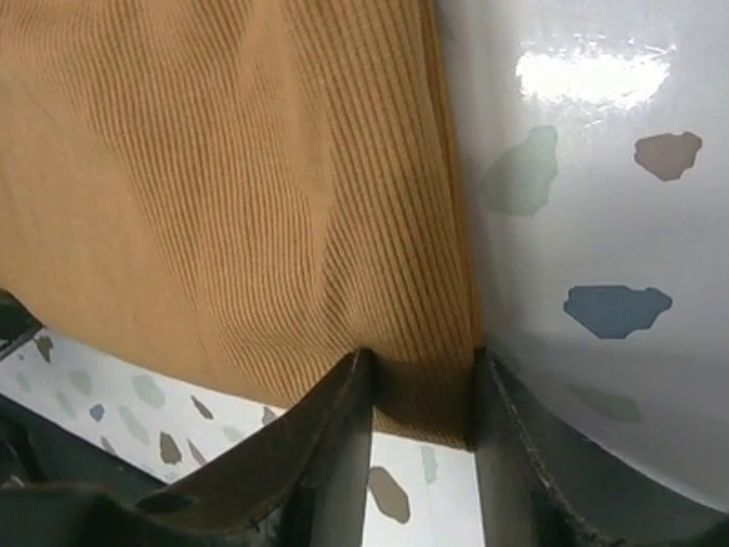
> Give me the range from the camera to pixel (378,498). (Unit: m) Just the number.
0.198
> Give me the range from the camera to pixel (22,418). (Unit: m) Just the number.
0.361
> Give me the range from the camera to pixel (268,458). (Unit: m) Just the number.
0.090
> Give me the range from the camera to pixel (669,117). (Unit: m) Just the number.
0.102
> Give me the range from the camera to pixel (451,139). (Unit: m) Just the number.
0.125
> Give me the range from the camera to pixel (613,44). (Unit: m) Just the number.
0.103
